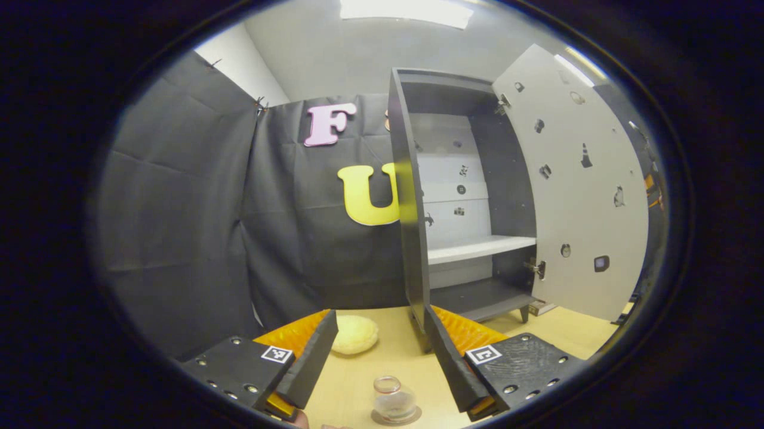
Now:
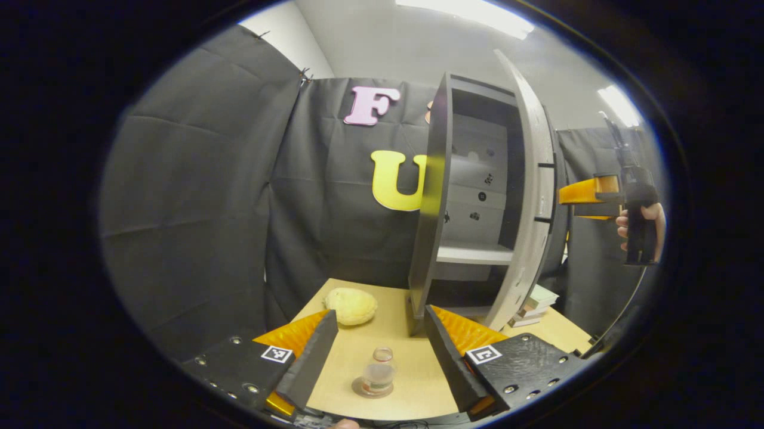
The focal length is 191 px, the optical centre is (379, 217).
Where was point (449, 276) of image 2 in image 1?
[450, 281]
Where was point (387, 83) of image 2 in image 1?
[342, 99]
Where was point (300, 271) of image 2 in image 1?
[292, 308]
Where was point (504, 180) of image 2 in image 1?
[479, 169]
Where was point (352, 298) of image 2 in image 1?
[347, 324]
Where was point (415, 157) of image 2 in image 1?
[383, 167]
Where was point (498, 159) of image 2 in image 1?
[467, 149]
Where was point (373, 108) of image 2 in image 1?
[332, 126]
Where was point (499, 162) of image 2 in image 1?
[470, 152]
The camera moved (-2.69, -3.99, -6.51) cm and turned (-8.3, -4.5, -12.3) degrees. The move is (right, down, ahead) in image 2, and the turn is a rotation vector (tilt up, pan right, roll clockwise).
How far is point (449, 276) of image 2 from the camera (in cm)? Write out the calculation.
Same point in image 1: (450, 281)
Lens distortion: too large to triangulate
Estimated depth ≈ 72.6 cm
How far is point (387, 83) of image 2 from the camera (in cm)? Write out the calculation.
Same point in image 1: (342, 99)
Lens distortion: too large to triangulate
Estimated depth ≈ 88.5 cm
